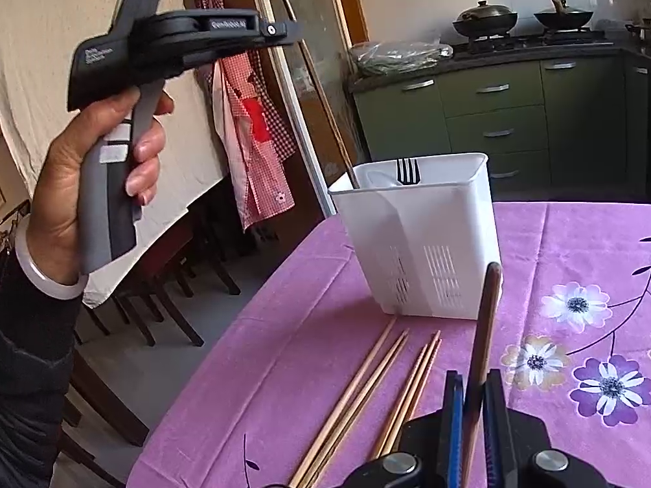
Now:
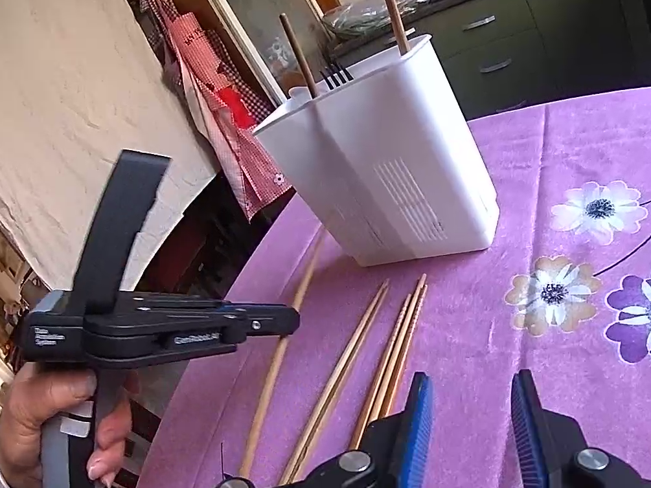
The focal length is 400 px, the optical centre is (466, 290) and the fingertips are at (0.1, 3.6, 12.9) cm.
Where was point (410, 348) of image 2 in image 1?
[426, 385]
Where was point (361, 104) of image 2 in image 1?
[430, 202]
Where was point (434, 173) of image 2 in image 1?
[469, 263]
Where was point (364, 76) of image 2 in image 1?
[438, 184]
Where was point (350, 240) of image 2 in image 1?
[382, 291]
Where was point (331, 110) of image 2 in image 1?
[404, 199]
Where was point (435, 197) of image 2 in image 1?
[464, 278]
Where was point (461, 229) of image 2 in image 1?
[474, 303]
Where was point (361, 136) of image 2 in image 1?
[422, 223]
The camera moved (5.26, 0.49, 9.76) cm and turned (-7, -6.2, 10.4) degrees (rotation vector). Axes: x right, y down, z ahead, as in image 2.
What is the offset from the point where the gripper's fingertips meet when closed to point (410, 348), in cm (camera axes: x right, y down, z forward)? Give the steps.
Match in image 1: (426, 385)
Lens distortion: small
Without the rotation = (426, 385) rotated by (7, 6.2, -10.4) degrees = (483, 336)
Shift in x = 483 − 410 = 73 px
Pixels from centre = 483 − 466 = 17 px
Depth = (focal length × move right − pixels from centre × move ahead) / shift = (400 × 5.26 − 17 × 9.76) / 73 = (2104 − 165.92) / 73 = 1938.08 / 73 = 26.5 cm
Right of the camera = (x − centre x) × depth / focal length = (410 − 466) × 26.5 / 400 = -3.7 cm
Down from the camera = (y − centre y) × depth / focal length = (348 − 290) × 26.5 / 400 = 3.8 cm
From the fingertips = (right, down, depth) − fingertips = (-3.7, 3.8, 26.5) − (0.1, 3.6, 12.9) = (-3.8, 0.2, 13.6) cm
Would closing now pinch that exact spot? no
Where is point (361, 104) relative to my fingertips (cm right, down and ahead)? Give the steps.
Match in image 1: (430, 202)
Lens distortion: too large to triangulate
Estimated depth ≈ 21.7 cm
Right of the camera ≈ -6.4 cm
Down from the camera ≈ -11.2 cm
From the fingertips = (right, down, depth) − fingertips = (-6.4, -11.2, 21.7) − (0.1, 3.6, 12.9) = (-6.5, -14.8, 8.8) cm
Would closing now pinch that exact spot? no
